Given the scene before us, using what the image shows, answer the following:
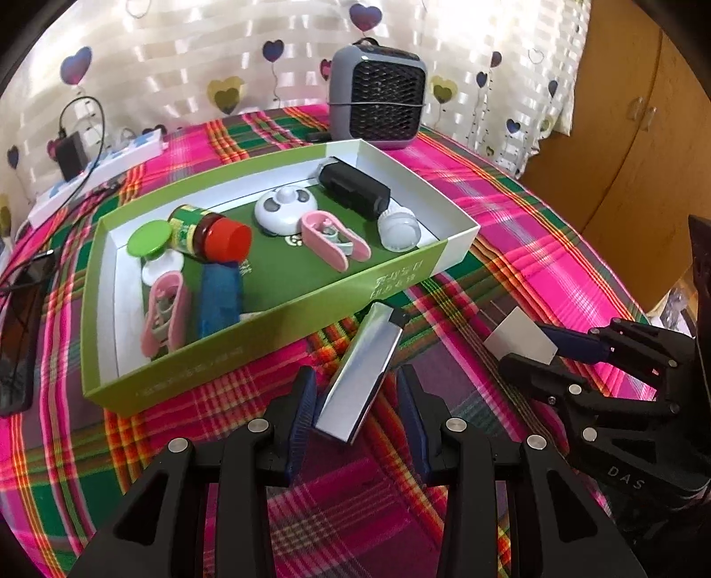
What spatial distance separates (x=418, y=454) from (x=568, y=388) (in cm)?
8.3

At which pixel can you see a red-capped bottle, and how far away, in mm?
(208,231), 137 mm

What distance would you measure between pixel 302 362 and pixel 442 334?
80 millimetres

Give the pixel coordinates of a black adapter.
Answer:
(72,156)

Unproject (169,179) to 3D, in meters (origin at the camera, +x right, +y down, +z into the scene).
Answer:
(-0.199, -0.131, 0.222)

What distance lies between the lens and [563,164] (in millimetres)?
645

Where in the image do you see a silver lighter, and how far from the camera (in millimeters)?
(362, 371), 124 millimeters

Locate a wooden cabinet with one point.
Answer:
[631, 130]

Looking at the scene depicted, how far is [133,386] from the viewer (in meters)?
0.08

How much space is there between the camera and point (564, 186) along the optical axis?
0.68 metres

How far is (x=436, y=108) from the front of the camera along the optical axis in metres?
0.54

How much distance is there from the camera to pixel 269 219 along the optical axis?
0.17 metres

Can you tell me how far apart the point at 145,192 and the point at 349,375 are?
0.901 feet

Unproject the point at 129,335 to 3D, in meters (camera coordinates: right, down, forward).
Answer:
(-0.134, 0.019, 0.121)

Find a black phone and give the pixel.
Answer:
(17, 334)

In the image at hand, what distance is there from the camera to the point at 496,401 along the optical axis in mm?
130

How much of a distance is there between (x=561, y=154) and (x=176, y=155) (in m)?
1.05

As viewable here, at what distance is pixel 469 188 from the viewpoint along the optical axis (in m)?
0.27

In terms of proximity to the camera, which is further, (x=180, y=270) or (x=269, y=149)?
(x=269, y=149)

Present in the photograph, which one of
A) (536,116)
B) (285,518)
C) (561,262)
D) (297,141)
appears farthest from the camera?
(536,116)

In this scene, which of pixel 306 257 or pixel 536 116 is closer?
pixel 306 257

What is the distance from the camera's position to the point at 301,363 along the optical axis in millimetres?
131
